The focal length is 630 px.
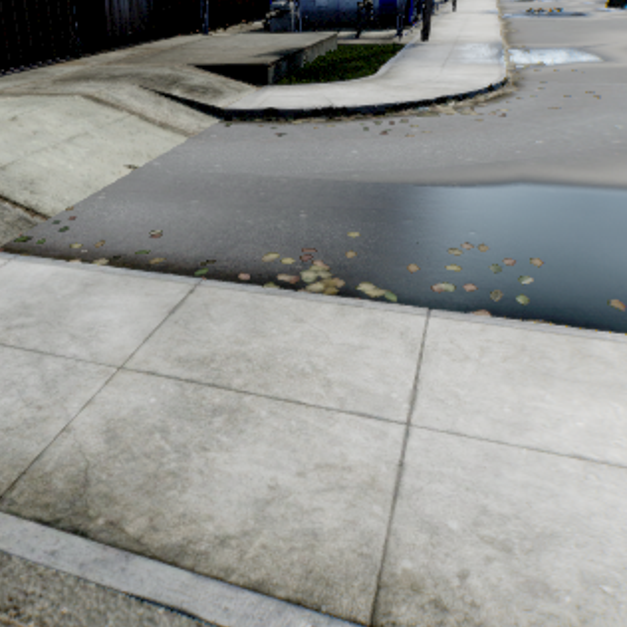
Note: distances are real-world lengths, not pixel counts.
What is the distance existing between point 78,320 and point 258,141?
22.2 feet

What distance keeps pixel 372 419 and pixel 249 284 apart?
2334 mm

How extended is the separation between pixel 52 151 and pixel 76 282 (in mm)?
4463

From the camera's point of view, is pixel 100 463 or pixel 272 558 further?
pixel 100 463

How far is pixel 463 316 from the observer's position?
4.97m

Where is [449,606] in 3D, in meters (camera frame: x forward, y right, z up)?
(2.79, 0.52, -1.17)

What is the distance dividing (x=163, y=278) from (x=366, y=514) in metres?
2.96

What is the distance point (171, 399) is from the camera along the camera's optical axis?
12.7ft

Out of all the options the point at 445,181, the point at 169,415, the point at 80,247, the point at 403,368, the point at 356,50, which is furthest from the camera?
the point at 356,50

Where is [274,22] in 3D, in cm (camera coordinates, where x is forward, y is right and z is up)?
(2666, -172, 1253)

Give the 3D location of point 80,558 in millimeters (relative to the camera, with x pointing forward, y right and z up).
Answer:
(2797, -1057, -1102)

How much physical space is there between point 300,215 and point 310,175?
1645 mm

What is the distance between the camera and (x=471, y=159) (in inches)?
379

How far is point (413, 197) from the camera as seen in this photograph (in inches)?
318

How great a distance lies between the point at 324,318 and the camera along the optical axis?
486 centimetres

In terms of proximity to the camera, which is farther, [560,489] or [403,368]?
[403,368]

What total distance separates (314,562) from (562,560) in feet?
3.47

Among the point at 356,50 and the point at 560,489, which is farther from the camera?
the point at 356,50

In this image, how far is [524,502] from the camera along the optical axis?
3.33 metres

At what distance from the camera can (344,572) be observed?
2.88m

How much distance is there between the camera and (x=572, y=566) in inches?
119

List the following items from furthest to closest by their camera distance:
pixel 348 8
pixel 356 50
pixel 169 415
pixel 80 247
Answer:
pixel 348 8 > pixel 356 50 > pixel 80 247 > pixel 169 415

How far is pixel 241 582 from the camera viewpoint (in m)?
2.78
